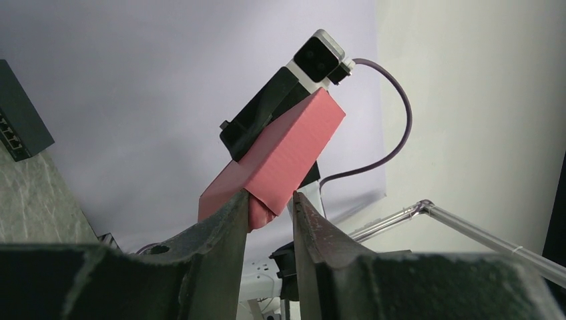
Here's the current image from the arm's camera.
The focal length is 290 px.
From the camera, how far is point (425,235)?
49.0 inches
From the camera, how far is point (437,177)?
47.4 inches
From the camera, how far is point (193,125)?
27.8 inches
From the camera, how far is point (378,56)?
34.4 inches
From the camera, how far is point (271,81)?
11.5 inches
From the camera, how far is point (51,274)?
1.3 inches
